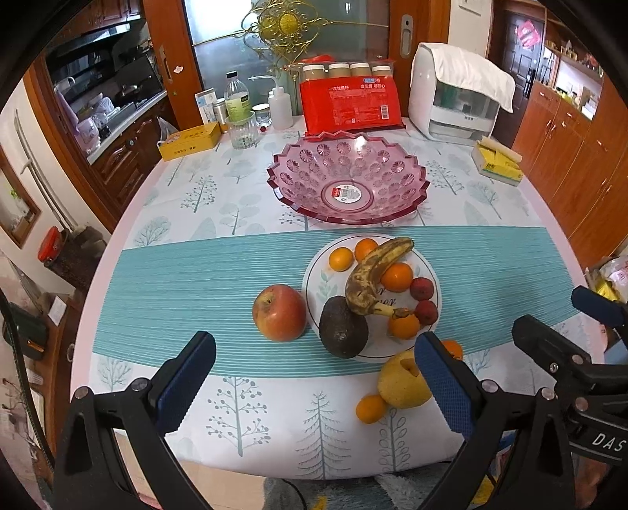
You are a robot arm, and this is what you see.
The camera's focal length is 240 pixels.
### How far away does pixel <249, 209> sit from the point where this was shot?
roughly 0.435 m

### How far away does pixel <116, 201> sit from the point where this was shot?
roughly 1.047 m

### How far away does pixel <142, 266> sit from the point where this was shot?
roughly 0.378 m

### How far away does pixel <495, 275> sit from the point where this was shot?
roughly 0.329 m

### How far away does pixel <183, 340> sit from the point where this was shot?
roughly 0.302 m

